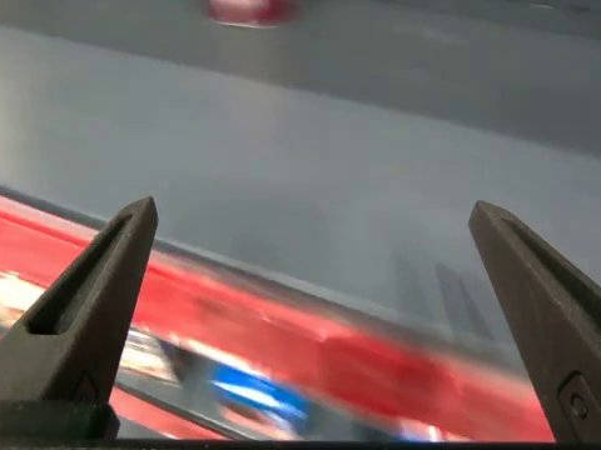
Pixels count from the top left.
Query: Estimate depth: the spot at 125,125. No need to be exact. Reply in plain English.
Result: The distance from the camera to the spot at 125,125 is 20 centimeters.
Query: Can you tell how far the spot at 457,324 is from the camera? No need to be exact. Reply in plain English.
Result: Along the camera's viewing axis, the spot at 457,324 is 14 centimeters out.
Query: Tell me the distance between the camera and the spot at 428,251. No need to be exact. Reply in plain English.
Result: In camera coordinates, the spot at 428,251 has a depth of 15 centimeters.
Query: Has the spot at 432,294 got more than 10 centimeters of space between it and the camera?
Result: yes
Query: how far away is the spot at 506,171 from the spot at 457,324
No need to be exact. Reply in plain English.
Result: Straight-line distance, the spot at 457,324 to the spot at 506,171: 8 centimeters.
Query: What's the as-the-crow-flies distance from the spot at 428,251 to the spot at 562,295? No need to be exact. Reply in plain English.
Result: The straight-line distance between the spot at 428,251 and the spot at 562,295 is 7 centimeters.
